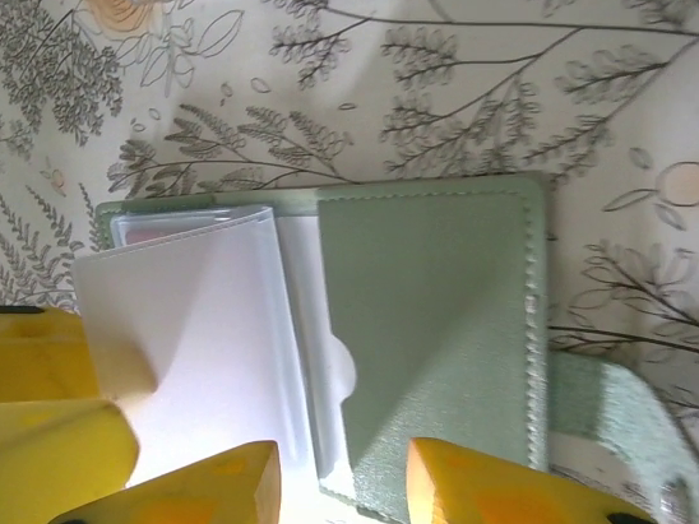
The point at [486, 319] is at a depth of twelve centimetres.
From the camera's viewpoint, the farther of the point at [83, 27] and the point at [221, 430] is the point at [83, 27].
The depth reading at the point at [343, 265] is fourteen centimetres.
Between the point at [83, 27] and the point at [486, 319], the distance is seventeen centimetres.
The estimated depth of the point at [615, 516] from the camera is six centimetres.
